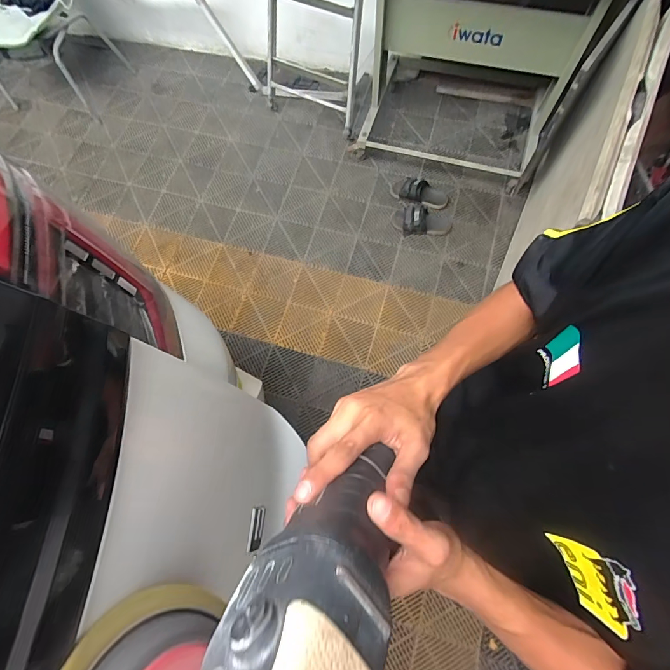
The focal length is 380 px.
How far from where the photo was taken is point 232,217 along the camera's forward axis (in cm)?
172.0

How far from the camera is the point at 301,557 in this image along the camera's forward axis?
21.2cm

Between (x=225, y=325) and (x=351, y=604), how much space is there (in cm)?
145.8

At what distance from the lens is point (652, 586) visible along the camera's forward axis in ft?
0.727

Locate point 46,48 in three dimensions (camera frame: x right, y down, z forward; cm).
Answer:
(-145.6, -144.6, 191.3)

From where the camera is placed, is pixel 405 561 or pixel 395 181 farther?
pixel 395 181

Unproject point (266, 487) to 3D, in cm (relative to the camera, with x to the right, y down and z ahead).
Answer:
(-7.7, 17.1, 42.4)

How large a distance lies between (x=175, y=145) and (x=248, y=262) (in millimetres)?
725

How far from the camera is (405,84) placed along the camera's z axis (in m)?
1.746

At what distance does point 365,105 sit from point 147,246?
1160 mm

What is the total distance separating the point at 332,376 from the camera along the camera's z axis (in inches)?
57.84

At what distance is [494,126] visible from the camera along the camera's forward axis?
1.682 metres

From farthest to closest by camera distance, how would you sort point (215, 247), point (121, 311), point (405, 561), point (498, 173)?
point (215, 247) > point (498, 173) > point (121, 311) > point (405, 561)

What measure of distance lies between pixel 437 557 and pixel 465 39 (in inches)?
63.54

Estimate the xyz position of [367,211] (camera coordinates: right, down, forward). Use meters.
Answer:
(0.140, -0.537, 1.655)

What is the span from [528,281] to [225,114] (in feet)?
6.210

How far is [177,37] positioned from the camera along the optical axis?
1.918 m

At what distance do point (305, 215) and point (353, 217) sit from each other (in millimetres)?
219

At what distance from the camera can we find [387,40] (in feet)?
4.814

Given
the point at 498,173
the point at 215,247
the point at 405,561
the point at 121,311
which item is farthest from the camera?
the point at 215,247

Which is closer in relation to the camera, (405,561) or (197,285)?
(405,561)

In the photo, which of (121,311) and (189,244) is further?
(189,244)

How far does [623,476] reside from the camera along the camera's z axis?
0.244 m
